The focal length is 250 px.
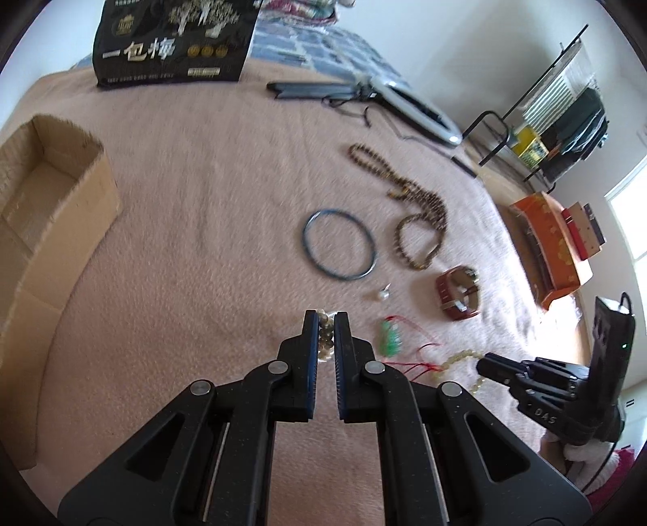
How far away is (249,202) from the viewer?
199 millimetres

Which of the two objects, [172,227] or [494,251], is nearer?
[172,227]

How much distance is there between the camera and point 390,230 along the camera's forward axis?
25.0cm

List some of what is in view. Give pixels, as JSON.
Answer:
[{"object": "cardboard box", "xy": [45, 194]}]

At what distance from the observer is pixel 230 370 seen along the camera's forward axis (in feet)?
0.448

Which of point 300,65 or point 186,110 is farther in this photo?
point 300,65

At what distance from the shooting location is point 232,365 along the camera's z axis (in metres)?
0.139

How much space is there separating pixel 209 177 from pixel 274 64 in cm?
31.0

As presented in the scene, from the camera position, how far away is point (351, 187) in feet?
0.844

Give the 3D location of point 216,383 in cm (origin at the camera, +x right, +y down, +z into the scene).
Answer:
(-6.7, 7.9, 12.9)

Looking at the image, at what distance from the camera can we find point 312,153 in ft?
0.856

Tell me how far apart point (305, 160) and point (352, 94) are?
211 mm

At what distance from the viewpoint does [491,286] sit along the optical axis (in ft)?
0.940

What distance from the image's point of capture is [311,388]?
0.241 ft

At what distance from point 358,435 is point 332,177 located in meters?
0.239

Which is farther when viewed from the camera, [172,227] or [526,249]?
[526,249]

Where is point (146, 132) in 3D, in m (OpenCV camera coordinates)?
(-0.187, -0.130, 0.189)

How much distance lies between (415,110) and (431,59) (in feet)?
4.683
